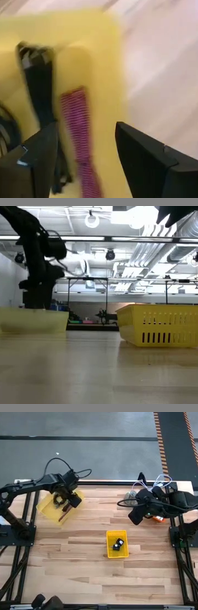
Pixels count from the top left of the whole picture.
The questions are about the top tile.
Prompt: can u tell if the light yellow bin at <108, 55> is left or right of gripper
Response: Confirmed: right.

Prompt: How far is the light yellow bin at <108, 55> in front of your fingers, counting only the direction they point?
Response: Still 0.100 m.

